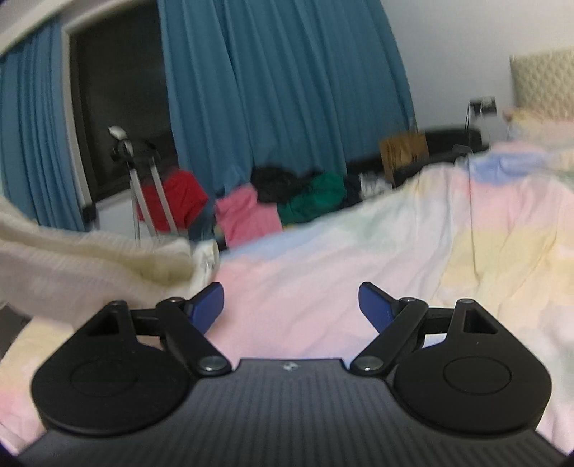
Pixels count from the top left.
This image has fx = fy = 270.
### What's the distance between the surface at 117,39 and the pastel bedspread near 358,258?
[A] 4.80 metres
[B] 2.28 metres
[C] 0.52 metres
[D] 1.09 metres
[B]

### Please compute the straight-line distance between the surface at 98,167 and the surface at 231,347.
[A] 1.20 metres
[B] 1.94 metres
[B]

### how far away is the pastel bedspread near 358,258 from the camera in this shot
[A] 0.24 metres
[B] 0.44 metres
[B]

